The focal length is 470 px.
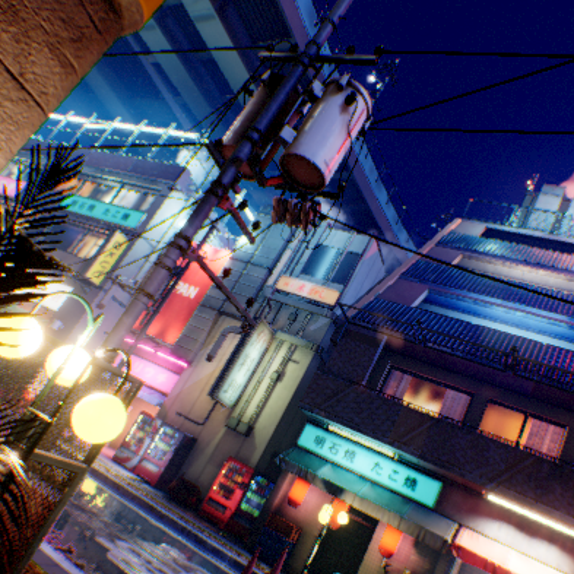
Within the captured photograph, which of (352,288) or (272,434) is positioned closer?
(272,434)

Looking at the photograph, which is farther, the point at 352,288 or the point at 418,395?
the point at 352,288

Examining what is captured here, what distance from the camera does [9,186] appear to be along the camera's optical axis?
28.1 m

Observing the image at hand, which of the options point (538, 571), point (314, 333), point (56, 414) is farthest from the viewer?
point (314, 333)

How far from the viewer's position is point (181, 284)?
2174cm

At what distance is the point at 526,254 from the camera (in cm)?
1871

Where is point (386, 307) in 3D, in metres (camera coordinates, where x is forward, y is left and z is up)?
(15.21, -3.31, -0.74)

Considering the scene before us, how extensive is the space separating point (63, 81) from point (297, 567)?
13.2m

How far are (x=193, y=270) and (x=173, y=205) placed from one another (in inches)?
137

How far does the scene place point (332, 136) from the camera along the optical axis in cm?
716

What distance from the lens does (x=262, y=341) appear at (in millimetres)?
17774

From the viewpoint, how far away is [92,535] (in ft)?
26.3

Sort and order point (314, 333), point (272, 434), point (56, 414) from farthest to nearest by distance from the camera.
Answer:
point (314, 333), point (272, 434), point (56, 414)

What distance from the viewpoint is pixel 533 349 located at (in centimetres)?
1276

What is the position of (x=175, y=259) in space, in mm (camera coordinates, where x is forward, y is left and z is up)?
(6295, 1425, 321)

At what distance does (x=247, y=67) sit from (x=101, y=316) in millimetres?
31526

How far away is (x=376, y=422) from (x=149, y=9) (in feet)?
35.3

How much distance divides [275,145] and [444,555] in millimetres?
10705

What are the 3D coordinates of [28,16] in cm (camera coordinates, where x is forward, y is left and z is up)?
(358, 176, 182)

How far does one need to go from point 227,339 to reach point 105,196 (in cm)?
1156

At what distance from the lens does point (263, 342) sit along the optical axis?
17.9m

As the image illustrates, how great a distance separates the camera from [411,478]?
12.2 m

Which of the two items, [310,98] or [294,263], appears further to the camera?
[294,263]
